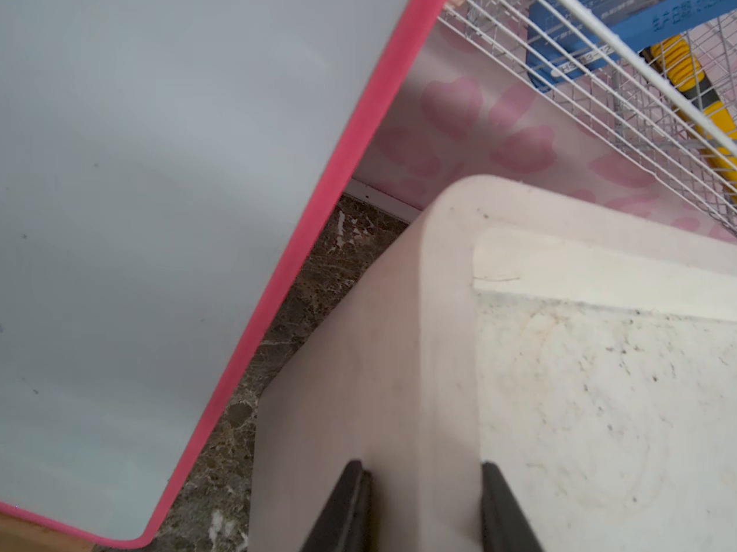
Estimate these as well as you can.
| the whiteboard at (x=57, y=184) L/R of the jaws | Left |
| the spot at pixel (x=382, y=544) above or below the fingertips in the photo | Below |
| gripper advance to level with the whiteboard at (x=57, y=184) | 3.2 centimeters |
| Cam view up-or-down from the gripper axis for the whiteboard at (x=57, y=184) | Up |
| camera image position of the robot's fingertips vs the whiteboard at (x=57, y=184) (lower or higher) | Lower |
